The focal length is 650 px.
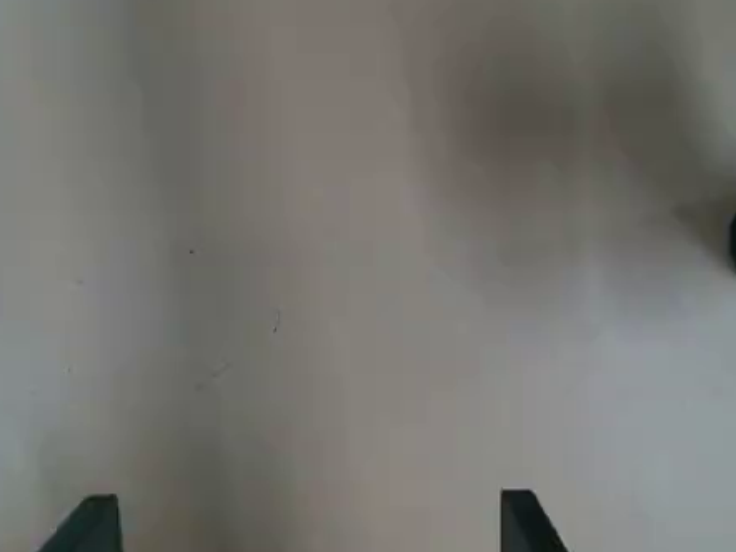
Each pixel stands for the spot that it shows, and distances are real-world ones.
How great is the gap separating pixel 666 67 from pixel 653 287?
0.642 ft

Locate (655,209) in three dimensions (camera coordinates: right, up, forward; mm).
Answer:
(257, 60, 582)

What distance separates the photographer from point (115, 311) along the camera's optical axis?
57.2cm

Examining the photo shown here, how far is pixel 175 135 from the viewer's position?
56.3 centimetres

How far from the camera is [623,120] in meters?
0.57

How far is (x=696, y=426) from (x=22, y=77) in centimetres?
68.3

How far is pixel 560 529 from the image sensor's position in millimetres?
599

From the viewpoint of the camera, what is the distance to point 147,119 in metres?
0.56

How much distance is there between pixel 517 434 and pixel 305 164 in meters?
0.31

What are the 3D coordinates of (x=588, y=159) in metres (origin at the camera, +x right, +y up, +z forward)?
(0.196, 0.104, 0.576)

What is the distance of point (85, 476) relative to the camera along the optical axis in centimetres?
58.2

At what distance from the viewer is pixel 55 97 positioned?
55.7 cm

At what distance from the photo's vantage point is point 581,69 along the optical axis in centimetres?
57.0

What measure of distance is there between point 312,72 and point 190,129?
4.65 inches

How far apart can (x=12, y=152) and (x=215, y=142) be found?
181 millimetres

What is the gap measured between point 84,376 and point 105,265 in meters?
0.10

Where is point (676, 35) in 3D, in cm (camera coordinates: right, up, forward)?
(27.3, 21.2, 57.1)

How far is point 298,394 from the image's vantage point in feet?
1.91
